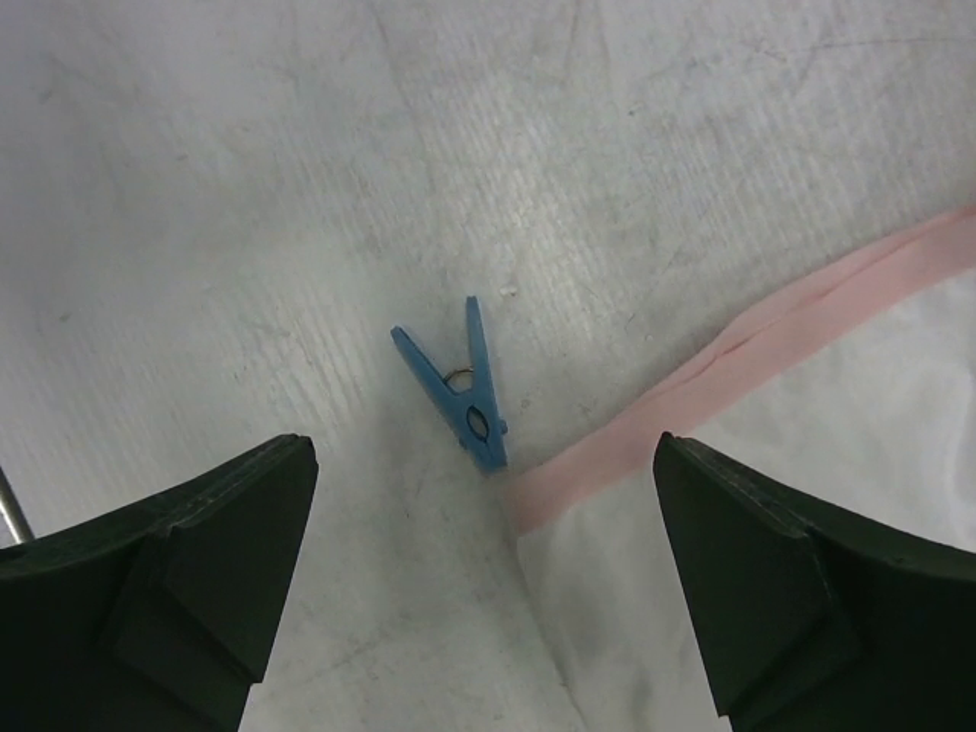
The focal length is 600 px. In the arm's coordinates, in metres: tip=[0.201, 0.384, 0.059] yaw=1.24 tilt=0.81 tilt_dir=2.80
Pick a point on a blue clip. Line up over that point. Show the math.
Blue clip: pixel (468, 410)
Spot straight below the gripper: (473, 415)
Offset right in the image ~ -0.001 m
Offset up in the image ~ 0.001 m
Image right, in the arm's axes = (cos(yaw), sin(yaw)) = (cos(1.24), sin(1.24)) = (0.325, 0.946)
Image up, in the arm's axes = (-sin(yaw), cos(yaw)) = (-0.946, 0.325)
Move = offset right * image right + offset up * image up = -0.001 * (0.325, 0.946) + 0.001 * (-0.946, 0.325) = (-0.001, -0.001) m
New position = tip + move = (0.201, 0.384) + (-0.001, -0.001) = (0.200, 0.383) m
Distance to move = sqrt((-0.001)**2 + (-0.001)**2) = 0.001 m
Lined up before moving (within 0.02 m)? 0.001 < 0.02, so yes
